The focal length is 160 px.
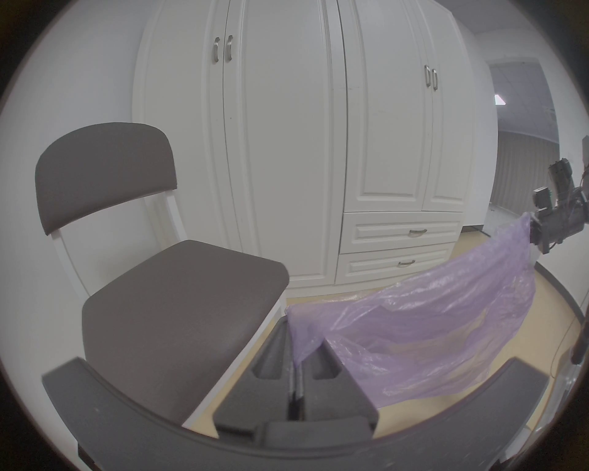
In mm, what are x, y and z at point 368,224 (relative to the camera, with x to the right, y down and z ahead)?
(302, -48, 609)

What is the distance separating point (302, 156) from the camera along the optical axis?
48.7 centimetres

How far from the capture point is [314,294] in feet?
2.557

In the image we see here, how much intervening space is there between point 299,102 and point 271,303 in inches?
21.85

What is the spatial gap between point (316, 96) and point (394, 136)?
0.316 m

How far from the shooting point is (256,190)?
52.7cm

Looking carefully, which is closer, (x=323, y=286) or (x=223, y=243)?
(x=223, y=243)

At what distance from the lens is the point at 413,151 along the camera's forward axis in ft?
1.600

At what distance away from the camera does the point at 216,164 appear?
47.4 centimetres

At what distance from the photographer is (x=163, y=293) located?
22.7cm

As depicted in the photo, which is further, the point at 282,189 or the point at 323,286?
the point at 323,286

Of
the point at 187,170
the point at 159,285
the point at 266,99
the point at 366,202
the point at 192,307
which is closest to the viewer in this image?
the point at 192,307

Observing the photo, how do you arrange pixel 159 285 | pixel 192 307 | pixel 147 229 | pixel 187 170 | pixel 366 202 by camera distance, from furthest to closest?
pixel 147 229 > pixel 366 202 > pixel 187 170 > pixel 159 285 > pixel 192 307

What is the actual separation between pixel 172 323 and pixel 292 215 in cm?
47.9

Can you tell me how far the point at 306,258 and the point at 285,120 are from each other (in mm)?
520

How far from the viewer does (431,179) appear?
54.1 cm

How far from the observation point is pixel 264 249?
2.074ft

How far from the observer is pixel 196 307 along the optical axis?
0.686 ft

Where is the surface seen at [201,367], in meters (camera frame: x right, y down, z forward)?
(-0.104, 0.146, 0.128)

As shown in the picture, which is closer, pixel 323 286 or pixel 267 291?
pixel 267 291

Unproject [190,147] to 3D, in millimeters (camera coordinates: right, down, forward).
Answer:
(-351, -302, 437)

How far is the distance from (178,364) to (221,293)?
12.8cm

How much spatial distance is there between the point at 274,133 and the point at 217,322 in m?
0.517
